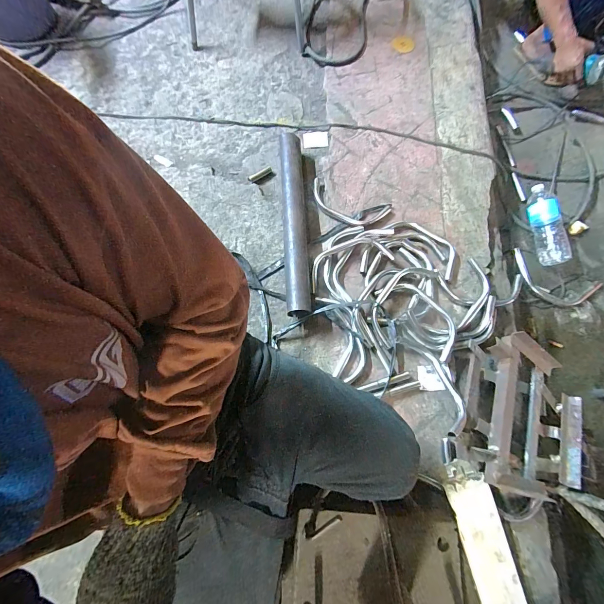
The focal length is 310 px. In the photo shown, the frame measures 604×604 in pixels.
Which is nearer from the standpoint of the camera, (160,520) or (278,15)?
(160,520)

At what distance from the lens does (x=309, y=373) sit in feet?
1.553

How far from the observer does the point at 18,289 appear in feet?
0.438

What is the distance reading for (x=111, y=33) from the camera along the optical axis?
1.112 meters

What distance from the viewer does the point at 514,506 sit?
634mm

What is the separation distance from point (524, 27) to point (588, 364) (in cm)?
134.1

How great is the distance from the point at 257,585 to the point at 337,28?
5.030 ft

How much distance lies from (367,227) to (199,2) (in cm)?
112.7

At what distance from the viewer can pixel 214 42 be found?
1079 mm

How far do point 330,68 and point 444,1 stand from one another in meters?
0.519

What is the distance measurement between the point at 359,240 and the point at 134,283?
65.3cm

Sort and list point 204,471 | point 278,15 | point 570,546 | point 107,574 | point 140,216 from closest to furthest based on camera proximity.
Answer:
point 140,216 → point 107,574 → point 204,471 → point 570,546 → point 278,15

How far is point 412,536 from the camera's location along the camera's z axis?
1.909 ft

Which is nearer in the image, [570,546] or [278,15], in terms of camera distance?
[570,546]

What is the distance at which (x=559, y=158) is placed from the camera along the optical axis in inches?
42.24

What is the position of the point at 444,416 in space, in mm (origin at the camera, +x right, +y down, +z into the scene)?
(324, 259, 693)

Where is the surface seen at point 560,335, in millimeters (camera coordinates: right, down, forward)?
(753, 98, 890)

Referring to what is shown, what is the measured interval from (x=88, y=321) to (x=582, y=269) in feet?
4.226

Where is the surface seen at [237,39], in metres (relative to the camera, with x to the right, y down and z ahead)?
(-0.229, -0.929, 1.080)

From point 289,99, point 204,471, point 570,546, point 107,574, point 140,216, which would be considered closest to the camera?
point 140,216

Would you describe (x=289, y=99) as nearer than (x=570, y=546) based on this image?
No

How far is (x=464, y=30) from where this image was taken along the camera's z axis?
1.047 metres

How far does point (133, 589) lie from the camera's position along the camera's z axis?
0.791ft
